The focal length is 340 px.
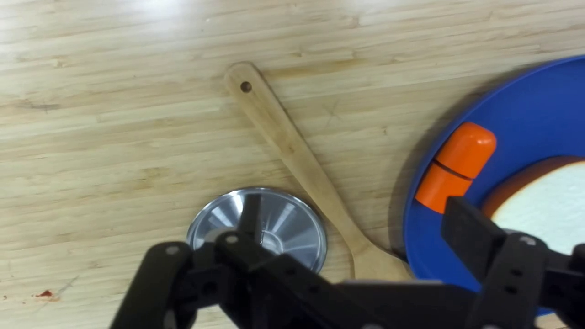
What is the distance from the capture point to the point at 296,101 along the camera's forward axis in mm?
245

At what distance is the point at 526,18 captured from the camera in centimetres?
23.2

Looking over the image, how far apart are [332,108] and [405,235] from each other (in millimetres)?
123

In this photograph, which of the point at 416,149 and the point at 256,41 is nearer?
the point at 256,41

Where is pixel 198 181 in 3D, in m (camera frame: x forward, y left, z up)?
(0.266, 0.074, -0.012)

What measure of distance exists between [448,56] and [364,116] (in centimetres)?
7.1

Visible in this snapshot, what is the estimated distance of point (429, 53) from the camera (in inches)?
9.35

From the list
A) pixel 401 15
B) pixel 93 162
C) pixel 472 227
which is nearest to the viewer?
pixel 472 227

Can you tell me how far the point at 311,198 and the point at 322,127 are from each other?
0.062 meters

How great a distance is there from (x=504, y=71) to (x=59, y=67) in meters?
0.313

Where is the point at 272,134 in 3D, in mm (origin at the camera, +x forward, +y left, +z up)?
(245, 15, 24)

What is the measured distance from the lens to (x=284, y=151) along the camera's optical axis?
0.251 m

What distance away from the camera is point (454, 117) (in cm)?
25.9

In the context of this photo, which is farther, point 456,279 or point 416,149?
point 456,279

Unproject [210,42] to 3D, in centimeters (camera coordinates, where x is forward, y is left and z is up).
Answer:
(22.5, 5.5, 8.3)

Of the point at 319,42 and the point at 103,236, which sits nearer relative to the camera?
the point at 319,42

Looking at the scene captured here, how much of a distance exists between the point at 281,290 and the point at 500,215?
0.258 m

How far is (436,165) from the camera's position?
0.256 m

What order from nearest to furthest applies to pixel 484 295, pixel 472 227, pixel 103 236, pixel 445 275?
pixel 484 295 < pixel 472 227 < pixel 103 236 < pixel 445 275

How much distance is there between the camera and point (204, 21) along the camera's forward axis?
0.219m

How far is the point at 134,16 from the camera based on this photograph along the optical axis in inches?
8.48

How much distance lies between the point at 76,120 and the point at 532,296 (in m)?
0.273

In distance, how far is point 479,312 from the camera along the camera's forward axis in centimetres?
7.4
